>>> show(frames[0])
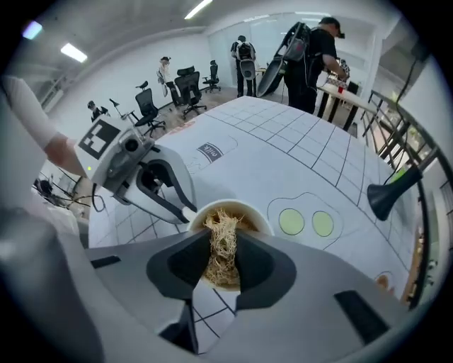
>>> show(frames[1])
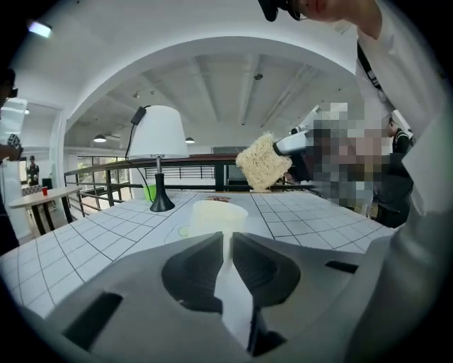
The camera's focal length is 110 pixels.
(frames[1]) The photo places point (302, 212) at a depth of 345 mm.
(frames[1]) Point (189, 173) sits 6668 mm from the camera.
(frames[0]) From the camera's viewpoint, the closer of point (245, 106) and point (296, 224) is point (296, 224).
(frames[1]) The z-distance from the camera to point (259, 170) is 164 mm.
